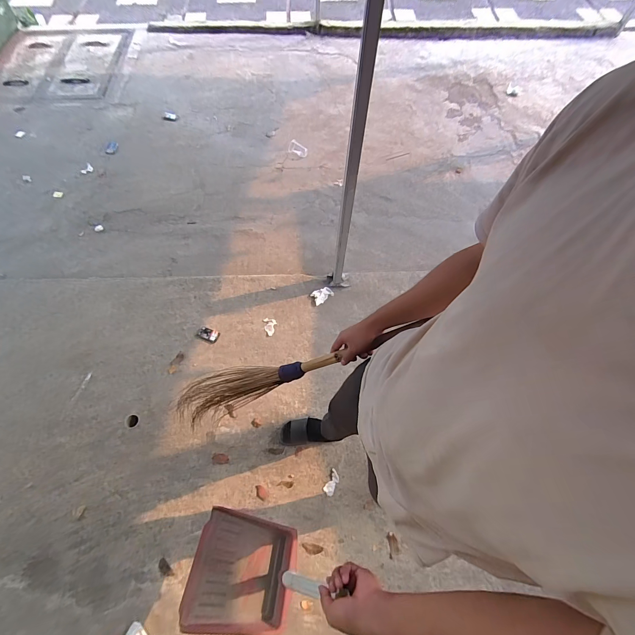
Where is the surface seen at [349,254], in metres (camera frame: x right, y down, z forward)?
(0.184, -0.367, 1.813)

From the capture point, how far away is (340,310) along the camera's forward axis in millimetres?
1644

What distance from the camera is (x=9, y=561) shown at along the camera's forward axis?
1142mm

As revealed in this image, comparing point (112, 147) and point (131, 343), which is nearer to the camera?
point (131, 343)

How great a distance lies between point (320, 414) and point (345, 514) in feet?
1.317

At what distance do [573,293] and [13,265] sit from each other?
2425mm

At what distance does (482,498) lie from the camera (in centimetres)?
24.5

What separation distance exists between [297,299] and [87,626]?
1.474 m

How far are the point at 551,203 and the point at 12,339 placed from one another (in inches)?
82.51

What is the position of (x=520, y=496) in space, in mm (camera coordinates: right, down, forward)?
(137, 121, 209)

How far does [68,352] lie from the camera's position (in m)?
1.487

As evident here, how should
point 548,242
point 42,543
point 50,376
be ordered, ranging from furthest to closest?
point 50,376
point 42,543
point 548,242

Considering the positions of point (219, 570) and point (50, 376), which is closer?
point (219, 570)

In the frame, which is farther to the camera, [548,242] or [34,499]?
[34,499]

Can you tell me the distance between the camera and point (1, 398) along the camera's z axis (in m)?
1.381

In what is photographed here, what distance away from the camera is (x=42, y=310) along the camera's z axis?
158.2cm

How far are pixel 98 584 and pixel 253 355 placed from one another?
3.266 feet

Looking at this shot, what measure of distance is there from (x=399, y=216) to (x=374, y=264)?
472mm

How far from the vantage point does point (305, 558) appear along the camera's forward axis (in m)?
1.177

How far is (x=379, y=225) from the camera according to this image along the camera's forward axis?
6.505 ft

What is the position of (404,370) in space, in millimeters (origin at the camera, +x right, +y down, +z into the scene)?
(109, 66, 390)

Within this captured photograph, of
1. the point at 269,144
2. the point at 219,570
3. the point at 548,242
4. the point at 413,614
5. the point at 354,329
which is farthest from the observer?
the point at 269,144

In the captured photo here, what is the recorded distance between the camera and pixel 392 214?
2.042 meters
